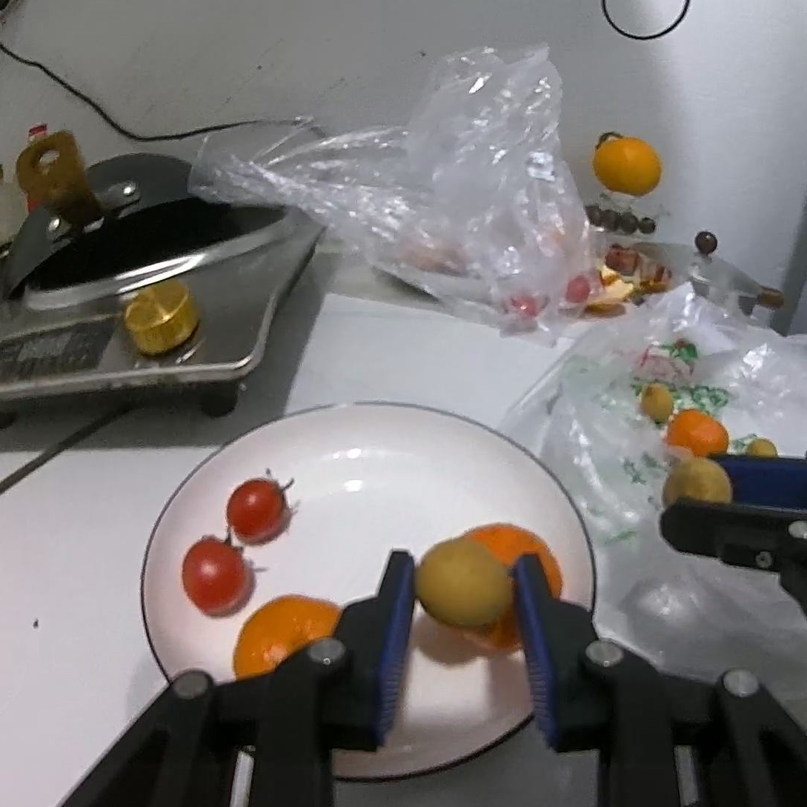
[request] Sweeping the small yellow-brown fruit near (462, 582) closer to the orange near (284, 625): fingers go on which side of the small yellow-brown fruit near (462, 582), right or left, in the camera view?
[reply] right
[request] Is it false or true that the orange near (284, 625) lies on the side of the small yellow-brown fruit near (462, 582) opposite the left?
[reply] false
